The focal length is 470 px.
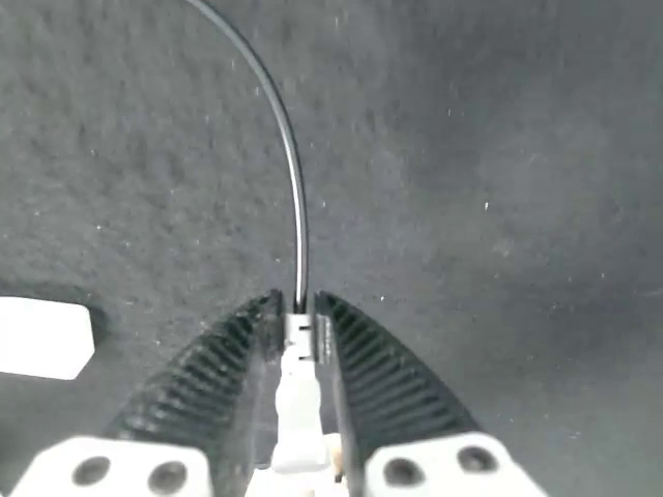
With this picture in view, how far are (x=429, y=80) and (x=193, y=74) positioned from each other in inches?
3.13

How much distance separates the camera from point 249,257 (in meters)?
0.20

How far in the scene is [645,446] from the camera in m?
0.23

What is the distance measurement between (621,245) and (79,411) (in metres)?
0.27

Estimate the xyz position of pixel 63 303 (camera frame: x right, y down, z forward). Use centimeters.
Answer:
(-11.9, 2.8, 21.4)

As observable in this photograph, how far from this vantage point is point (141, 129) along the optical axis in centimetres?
17.2

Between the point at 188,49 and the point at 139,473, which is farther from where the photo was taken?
the point at 188,49

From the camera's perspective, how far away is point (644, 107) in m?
0.15

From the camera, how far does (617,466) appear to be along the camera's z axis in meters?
0.24

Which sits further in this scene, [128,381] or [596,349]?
[128,381]

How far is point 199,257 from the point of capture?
0.20 metres

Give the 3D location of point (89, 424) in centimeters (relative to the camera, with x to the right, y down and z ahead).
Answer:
(-12.7, 9.8, 25.5)

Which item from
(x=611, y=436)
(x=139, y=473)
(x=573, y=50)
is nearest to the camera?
(x=139, y=473)

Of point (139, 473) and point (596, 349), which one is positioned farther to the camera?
point (596, 349)

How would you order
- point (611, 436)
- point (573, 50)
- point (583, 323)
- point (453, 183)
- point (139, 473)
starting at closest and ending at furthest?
point (139, 473)
point (573, 50)
point (453, 183)
point (583, 323)
point (611, 436)

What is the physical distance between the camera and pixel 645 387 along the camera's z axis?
213 mm

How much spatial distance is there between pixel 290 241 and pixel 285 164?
3.3 centimetres

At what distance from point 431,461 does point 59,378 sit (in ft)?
0.74

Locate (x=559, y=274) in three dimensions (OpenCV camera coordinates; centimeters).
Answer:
(9.3, 1.3, 18.8)

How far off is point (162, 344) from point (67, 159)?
0.09 meters

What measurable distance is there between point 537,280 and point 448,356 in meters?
0.05

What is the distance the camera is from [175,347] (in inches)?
8.79

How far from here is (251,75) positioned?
159 millimetres
